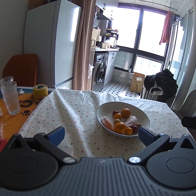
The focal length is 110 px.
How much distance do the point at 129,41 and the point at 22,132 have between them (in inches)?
117.11

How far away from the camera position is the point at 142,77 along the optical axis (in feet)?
7.966

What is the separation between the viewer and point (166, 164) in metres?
0.047

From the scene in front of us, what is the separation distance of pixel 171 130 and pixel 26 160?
0.523 metres

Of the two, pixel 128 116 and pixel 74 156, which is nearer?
pixel 74 156

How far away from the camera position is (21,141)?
70 millimetres

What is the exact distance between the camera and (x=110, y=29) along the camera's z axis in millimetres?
2519

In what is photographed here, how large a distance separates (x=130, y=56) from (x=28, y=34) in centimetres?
245.2

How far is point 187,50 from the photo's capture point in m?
1.101

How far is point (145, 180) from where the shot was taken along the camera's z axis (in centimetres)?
3.9

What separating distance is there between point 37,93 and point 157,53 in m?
2.830

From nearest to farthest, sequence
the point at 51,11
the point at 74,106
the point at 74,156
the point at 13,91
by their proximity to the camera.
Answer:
the point at 74,156
the point at 13,91
the point at 74,106
the point at 51,11

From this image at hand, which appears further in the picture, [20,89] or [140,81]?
[140,81]

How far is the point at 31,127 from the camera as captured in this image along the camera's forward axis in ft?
1.082

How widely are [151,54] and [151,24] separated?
0.808 m

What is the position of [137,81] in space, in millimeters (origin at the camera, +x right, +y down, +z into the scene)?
(914, -393, 2490)

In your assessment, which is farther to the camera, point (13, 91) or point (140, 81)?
point (140, 81)

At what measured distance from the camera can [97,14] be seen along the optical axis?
1570mm

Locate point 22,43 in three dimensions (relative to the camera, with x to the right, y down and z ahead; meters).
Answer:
(-0.887, -0.644, 0.981)

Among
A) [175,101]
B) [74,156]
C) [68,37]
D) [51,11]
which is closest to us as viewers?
[74,156]

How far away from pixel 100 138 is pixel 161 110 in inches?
15.87

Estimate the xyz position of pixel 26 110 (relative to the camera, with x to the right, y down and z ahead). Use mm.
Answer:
(-311, 53, 416)

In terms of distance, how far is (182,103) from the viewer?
3.795 ft
